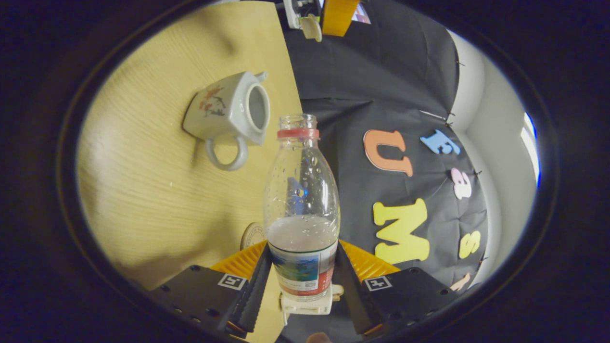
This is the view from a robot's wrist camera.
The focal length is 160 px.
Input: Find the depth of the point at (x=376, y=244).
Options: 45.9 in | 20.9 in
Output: 20.9 in
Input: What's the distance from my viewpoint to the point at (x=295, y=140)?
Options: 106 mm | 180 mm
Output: 106 mm
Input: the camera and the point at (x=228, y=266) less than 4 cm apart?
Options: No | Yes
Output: No
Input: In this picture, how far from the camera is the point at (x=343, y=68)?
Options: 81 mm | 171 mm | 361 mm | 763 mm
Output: 763 mm
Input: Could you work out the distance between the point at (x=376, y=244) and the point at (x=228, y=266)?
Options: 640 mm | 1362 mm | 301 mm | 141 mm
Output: 640 mm
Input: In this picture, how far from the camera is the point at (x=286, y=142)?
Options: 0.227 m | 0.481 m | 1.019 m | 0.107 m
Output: 0.107 m
